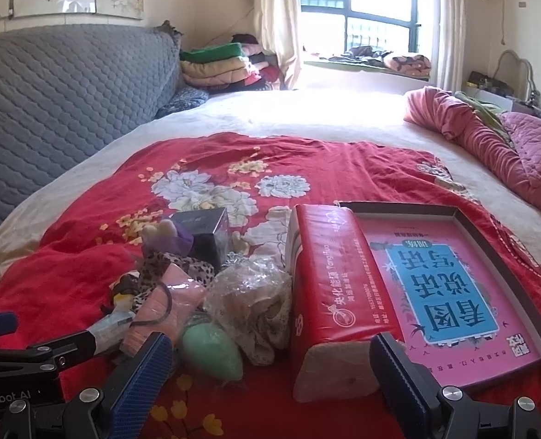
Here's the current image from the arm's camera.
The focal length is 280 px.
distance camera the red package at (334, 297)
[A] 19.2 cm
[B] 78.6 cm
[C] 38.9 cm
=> A
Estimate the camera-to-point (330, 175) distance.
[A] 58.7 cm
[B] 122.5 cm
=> A
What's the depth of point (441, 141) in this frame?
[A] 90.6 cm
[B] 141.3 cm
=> A
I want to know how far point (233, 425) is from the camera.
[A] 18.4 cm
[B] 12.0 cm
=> A
